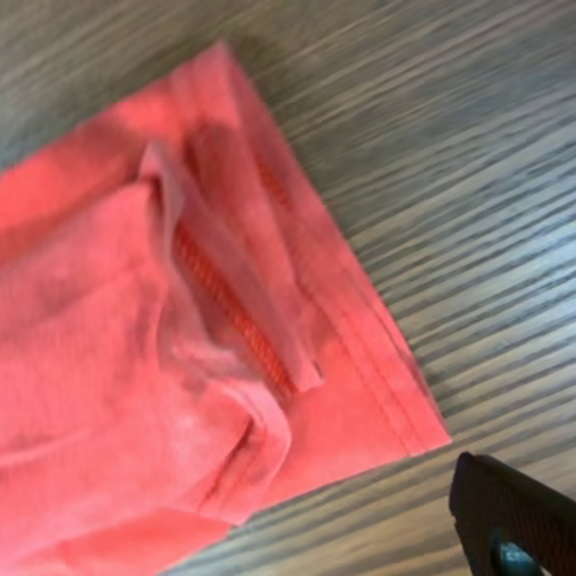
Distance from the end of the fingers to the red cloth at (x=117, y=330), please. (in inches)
2.9 inches
